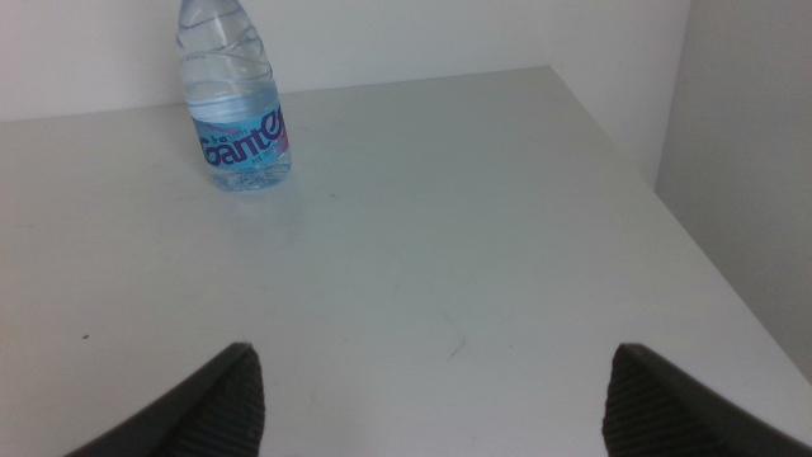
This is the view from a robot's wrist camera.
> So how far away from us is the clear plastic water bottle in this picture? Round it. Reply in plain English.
41 cm, roughly.
